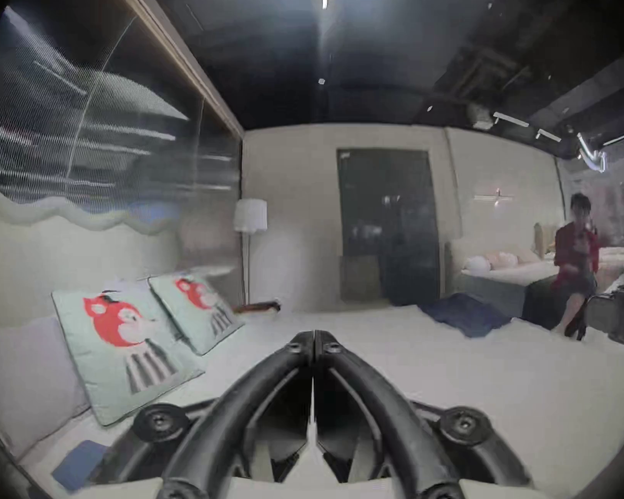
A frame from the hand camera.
Prompt: Is pixel x=246, y=308 in front of pixel x=467, y=339, as seen from the camera?
(A) No
(B) Yes
Response: (A) No

Prompt: closer to camera: pixel x=476, y=350 or pixel x=412, y=119?
(A) pixel x=412, y=119
(B) pixel x=476, y=350
Response: (B) pixel x=476, y=350

Prompt: Which is closer to the camera if you compare pixel x=354, y=339 and pixel x=457, y=280?
(A) pixel x=457, y=280
(B) pixel x=354, y=339
Response: (B) pixel x=354, y=339

Prompt: Camera distance of pixel x=420, y=204?
(A) 157cm
(B) 287cm
Response: (B) 287cm

Prompt: Quick check: how far is pixel x=246, y=308 from pixel x=354, y=339?
(A) 76cm
(B) 114cm
Response: (B) 114cm

